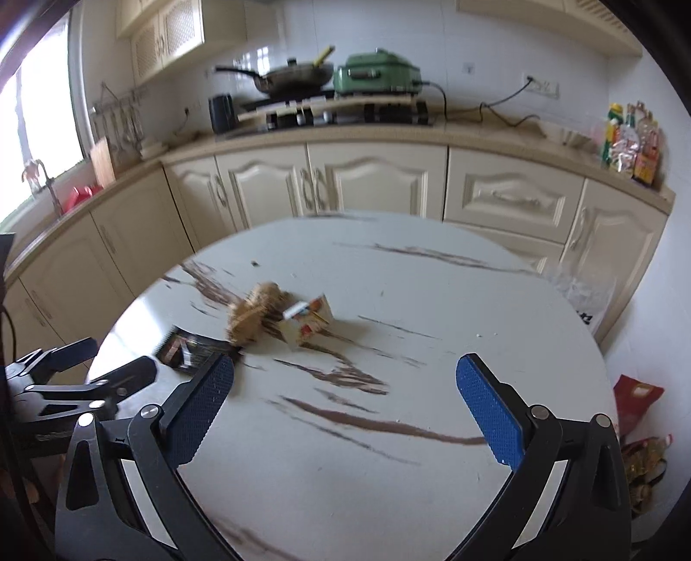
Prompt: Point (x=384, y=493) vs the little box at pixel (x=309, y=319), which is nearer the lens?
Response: Point (x=384, y=493) is nearer.

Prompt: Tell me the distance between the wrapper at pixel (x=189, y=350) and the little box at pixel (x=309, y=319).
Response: I'd say 4.5 inches.

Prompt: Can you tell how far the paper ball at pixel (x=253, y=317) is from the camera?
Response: 8.8 inches from the camera.

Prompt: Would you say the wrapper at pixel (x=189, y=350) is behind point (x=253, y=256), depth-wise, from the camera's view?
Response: no

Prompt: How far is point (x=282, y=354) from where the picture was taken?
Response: The camera is 8.5 inches from point (x=282, y=354).

